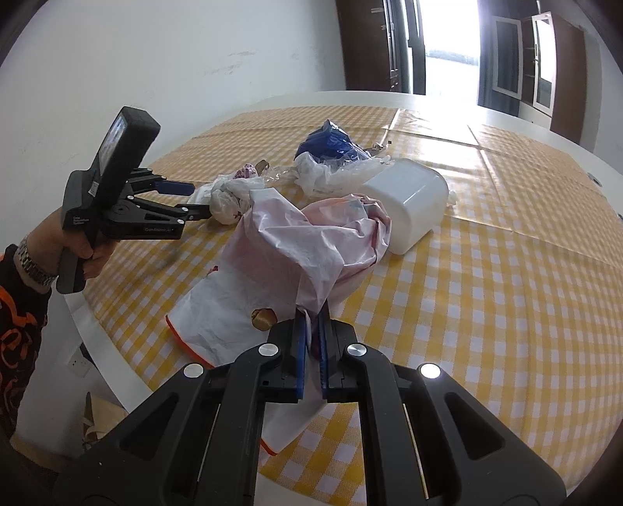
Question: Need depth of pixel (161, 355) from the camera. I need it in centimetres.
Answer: From the viewpoint of this photo, pixel (161, 355) is 15.6 cm away.

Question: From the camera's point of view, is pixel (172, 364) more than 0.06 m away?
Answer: yes

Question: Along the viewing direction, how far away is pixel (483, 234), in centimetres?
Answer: Pixel (483, 234) appears at a camera distance of 20.2 cm.

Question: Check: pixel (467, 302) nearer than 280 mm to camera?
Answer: yes

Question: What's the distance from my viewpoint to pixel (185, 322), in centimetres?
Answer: The camera sees pixel (185, 322) at a depth of 13.9 cm.

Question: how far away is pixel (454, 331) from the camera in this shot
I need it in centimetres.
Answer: Pixel (454, 331) is at a depth of 14.2 cm.

